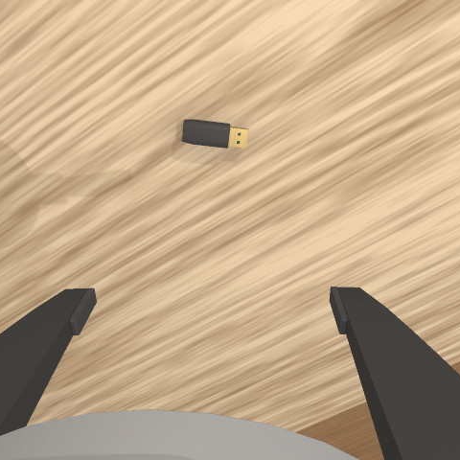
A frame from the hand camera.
(1) am i left of pixel column 414, row 242
Return a boolean.
Solution: true
(2) am i left of pixel column 323, row 29
Return a boolean.
Solution: true
(3) Along the line the hand is pointing, how far ahead of the fingertips does the plug seen at column 214, row 134 lie?
Solution: Approximately 165 millimetres.
(4) How far forward must the end effector still travel before its fingertips draw even with pixel column 414, row 242?
Solution: Around 183 millimetres forward.
(5) Is the gripper's aim off the plug seen at column 214, row 134 by no more than 30 millimetres? Return a boolean.
Solution: true
(6) In the gripper's own frame, where vertically is pixel column 323, row 29 compared with the gripper's line of pointing?
Solution: Just 68 millimetres up.
(7) fingertips to pixel column 323, row 29, forward component along the approach axis only?
Solution: Roughly 175 millimetres.
